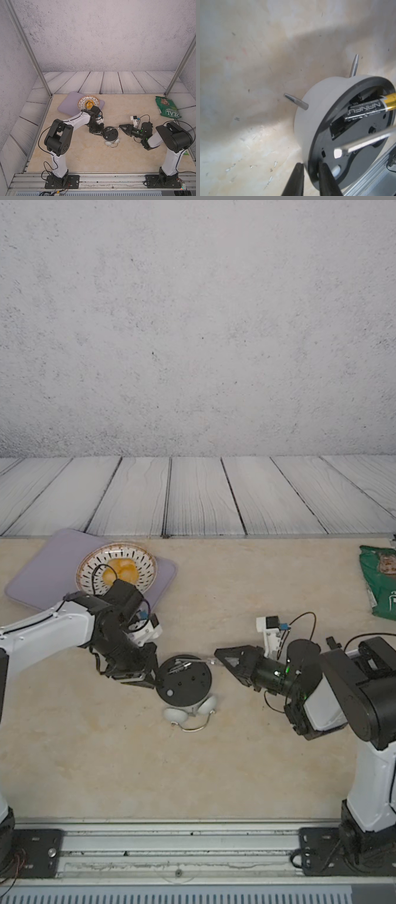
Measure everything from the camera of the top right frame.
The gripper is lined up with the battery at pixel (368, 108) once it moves 5 centimetres right and 4 centimetres up.
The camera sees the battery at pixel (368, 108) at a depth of 9 centimetres.
